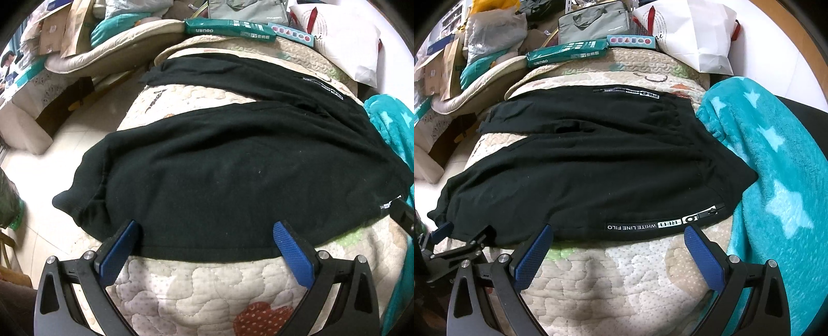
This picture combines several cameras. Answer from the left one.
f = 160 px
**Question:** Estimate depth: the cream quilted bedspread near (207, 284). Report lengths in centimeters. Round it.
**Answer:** 9 centimeters

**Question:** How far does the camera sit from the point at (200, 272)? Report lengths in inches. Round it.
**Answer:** 4 inches

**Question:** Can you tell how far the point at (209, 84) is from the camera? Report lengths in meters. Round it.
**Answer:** 0.22 meters

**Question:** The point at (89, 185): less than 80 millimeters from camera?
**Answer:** nope

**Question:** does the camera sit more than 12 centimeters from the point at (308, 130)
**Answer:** yep

